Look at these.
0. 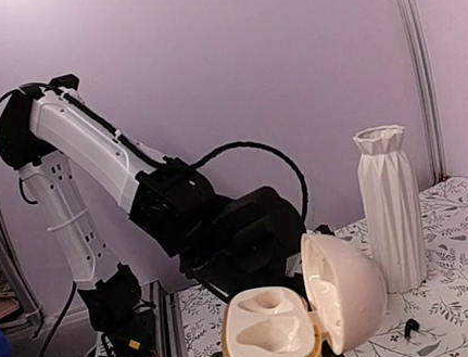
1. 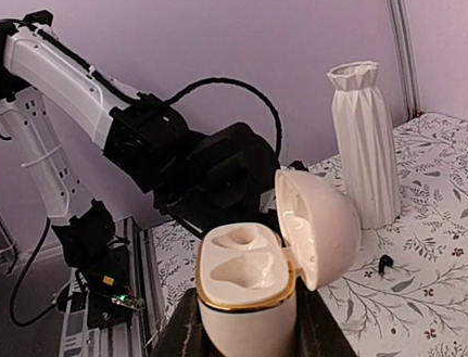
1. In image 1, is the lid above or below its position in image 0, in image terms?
above
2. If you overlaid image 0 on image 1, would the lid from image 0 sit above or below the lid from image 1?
below
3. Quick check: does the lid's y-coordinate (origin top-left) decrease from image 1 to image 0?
no
